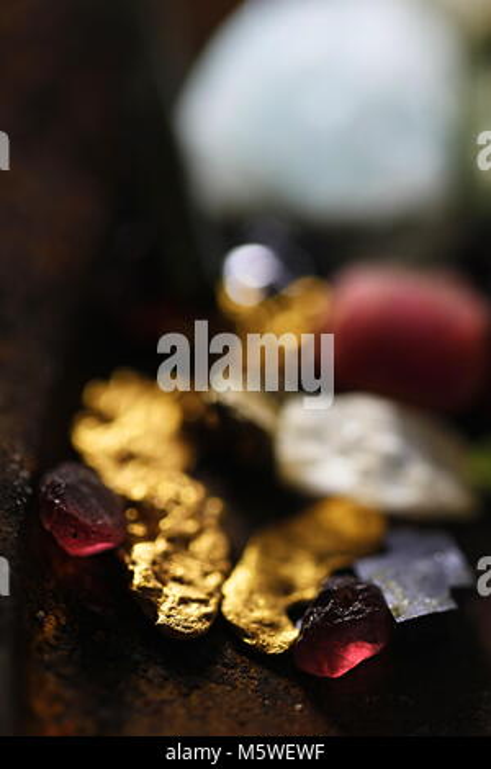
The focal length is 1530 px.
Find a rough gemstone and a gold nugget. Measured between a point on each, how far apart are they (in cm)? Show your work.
Rough gemstone: pixel (418, 573), depth: about 8.1 cm
Gold nugget: pixel (161, 499), depth: about 8.4 cm
Difference in the image plane: about 1.4 cm
Depth difference = 8.4 - 8.1 = 0.3 cm
Total distance = sqrt(difference in the image plane^2 + depth difference^2) = sqrt(1.4^2 + 0.3^2) = 1.4 cm
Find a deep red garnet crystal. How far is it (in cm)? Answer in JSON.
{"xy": [342, 627], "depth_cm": 7.6}
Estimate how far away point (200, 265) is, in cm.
10.0
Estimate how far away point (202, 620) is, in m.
0.077
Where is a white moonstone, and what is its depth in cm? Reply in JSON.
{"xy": [373, 457], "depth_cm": 9.1}
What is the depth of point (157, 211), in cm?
10.0
